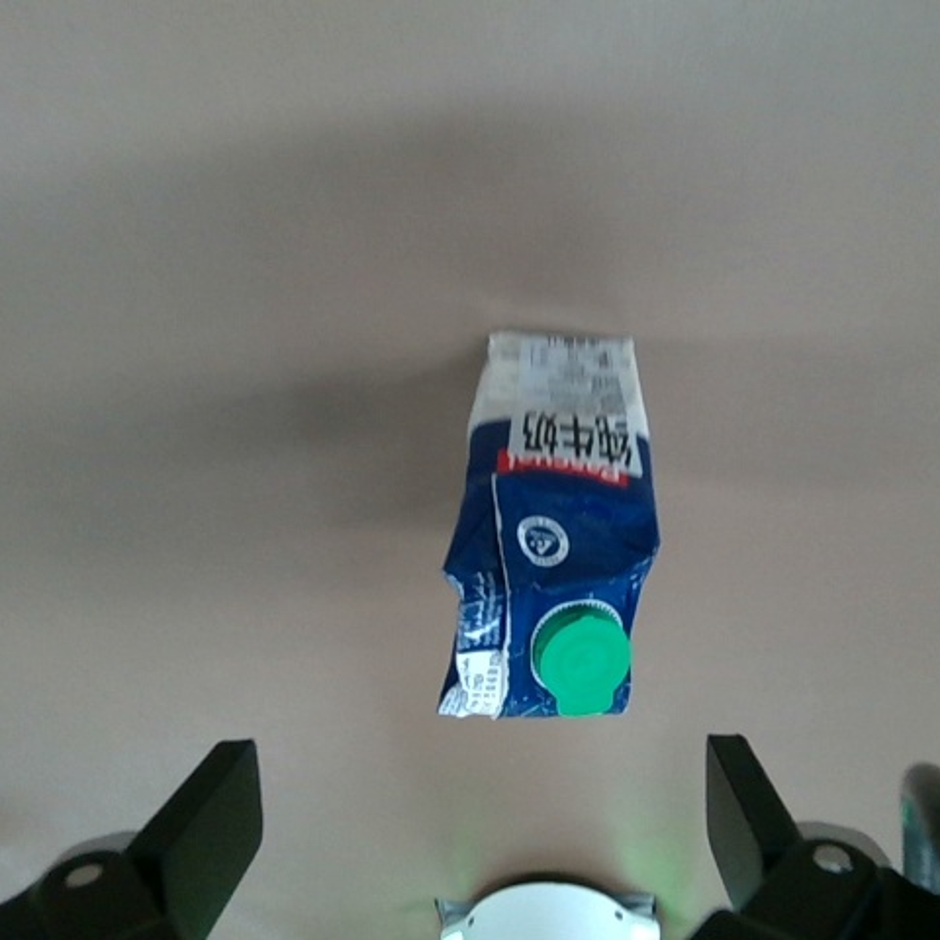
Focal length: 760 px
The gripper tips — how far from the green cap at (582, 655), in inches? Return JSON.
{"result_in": 3}
